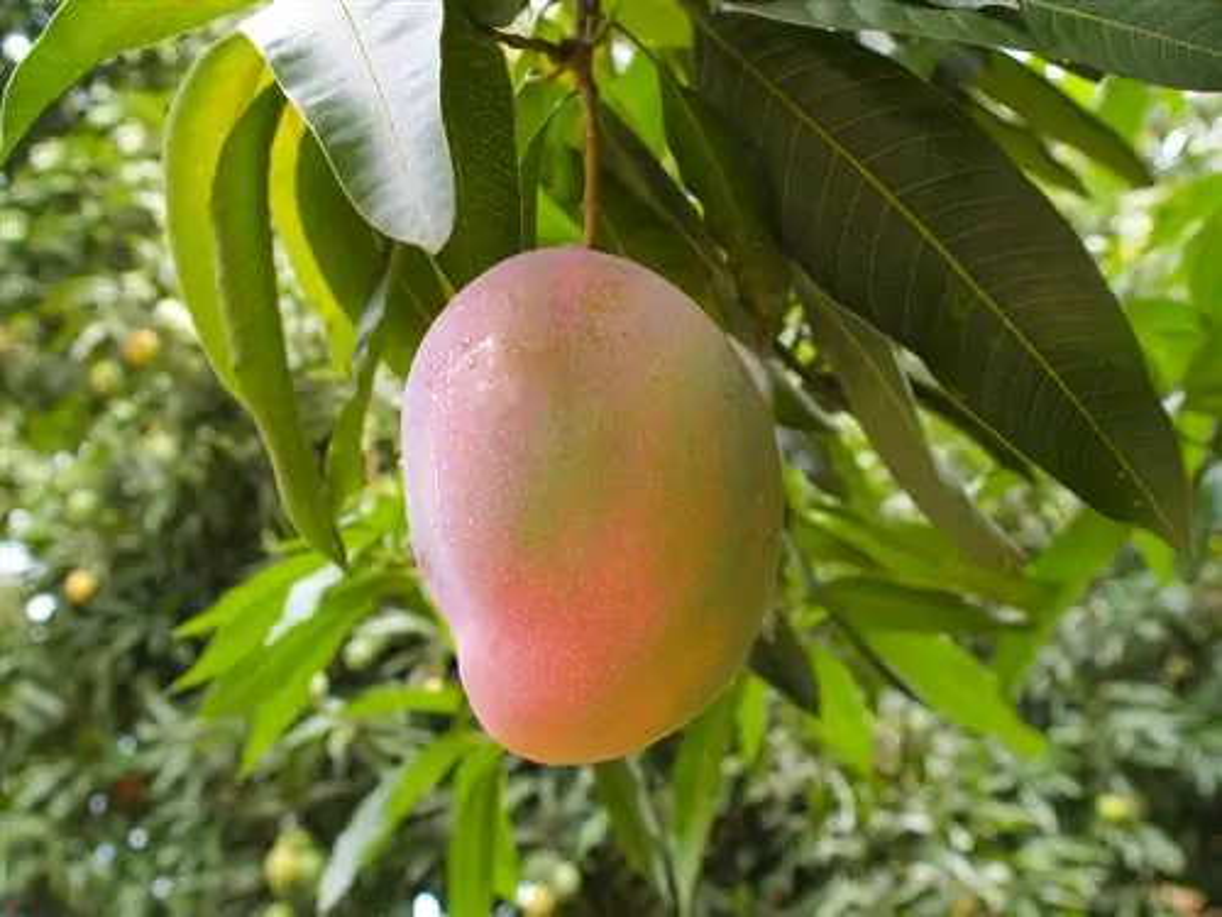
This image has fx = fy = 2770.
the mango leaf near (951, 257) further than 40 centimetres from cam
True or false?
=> true
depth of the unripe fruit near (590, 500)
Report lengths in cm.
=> 60.4
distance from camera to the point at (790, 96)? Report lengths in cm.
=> 73.0
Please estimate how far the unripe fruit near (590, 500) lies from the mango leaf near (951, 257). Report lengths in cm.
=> 14.8
